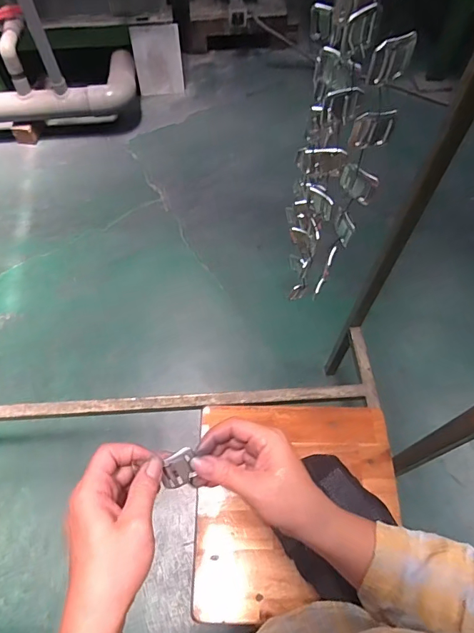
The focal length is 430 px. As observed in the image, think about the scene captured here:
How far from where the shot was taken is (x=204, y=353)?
4.740 ft

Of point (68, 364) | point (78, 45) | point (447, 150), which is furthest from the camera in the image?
point (78, 45)

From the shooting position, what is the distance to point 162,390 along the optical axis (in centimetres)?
143.0

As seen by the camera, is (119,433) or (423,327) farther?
(423,327)

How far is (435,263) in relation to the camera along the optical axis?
5.829 feet

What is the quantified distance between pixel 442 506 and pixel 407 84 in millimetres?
1977

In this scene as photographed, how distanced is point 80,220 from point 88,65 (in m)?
0.80

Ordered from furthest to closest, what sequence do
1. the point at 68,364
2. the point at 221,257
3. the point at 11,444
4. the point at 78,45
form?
the point at 78,45
the point at 221,257
the point at 68,364
the point at 11,444

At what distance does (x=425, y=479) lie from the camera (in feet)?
3.93

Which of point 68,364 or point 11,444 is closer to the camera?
point 11,444

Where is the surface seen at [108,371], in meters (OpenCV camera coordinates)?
(-0.431, 0.185, 1.423)

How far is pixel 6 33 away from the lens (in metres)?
1.63

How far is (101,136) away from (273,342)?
128.9cm

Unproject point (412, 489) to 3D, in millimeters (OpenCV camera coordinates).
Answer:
(485, 475, 1172)

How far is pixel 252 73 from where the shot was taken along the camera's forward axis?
7.024ft

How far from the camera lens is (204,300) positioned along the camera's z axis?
4.782ft

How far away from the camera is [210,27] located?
2121 millimetres

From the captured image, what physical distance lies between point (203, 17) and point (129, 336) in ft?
5.55

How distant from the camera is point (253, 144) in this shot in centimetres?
184.3

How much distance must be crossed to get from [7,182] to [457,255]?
6.248 feet

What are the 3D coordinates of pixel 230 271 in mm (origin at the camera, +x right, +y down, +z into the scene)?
(-22, -165, 1569)

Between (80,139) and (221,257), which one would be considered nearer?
(221,257)

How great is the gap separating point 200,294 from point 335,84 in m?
1.11
